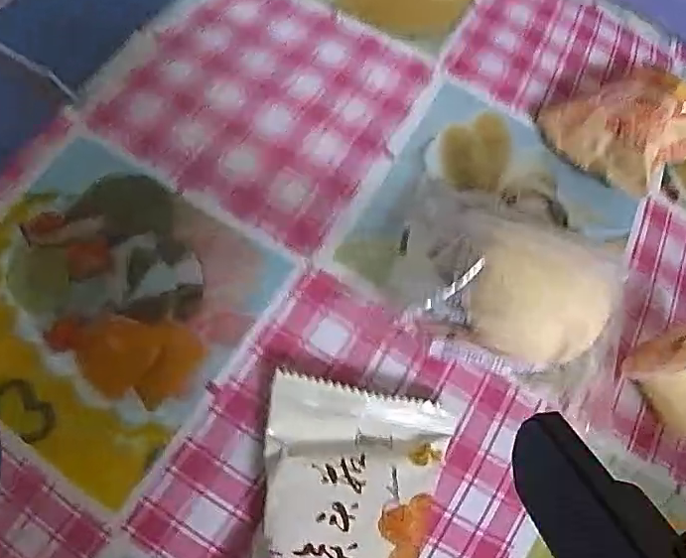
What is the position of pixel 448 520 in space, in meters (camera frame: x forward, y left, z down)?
(0.205, -0.040, 0.086)

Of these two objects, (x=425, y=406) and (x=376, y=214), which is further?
(x=376, y=214)

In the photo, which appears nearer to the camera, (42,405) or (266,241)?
(42,405)

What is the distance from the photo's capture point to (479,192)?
10.11 inches

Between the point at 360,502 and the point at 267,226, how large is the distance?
11.4 cm

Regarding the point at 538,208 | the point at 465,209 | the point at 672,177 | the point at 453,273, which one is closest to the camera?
the point at 453,273

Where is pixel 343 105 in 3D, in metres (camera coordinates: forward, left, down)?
(0.272, -0.002, -0.079)

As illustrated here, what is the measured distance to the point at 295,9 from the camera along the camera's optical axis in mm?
294

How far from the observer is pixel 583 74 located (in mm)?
306

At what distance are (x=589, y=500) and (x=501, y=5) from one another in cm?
30.8

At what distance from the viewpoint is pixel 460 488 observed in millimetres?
210

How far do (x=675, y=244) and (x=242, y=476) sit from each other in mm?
226

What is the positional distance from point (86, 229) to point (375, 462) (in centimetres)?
14.3

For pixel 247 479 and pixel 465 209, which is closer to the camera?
pixel 247 479

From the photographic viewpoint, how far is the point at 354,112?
271 mm

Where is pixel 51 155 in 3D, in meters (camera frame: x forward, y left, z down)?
(0.240, 0.127, -0.054)

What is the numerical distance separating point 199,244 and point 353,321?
0.221ft

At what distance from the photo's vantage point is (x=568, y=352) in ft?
0.677

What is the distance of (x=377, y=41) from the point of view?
29.2 cm

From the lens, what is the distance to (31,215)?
0.227 m

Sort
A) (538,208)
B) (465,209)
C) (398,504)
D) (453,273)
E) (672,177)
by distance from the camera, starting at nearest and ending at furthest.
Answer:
(398,504), (453,273), (465,209), (538,208), (672,177)

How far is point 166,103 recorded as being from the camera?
0.850 feet

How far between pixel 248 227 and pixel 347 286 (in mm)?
46
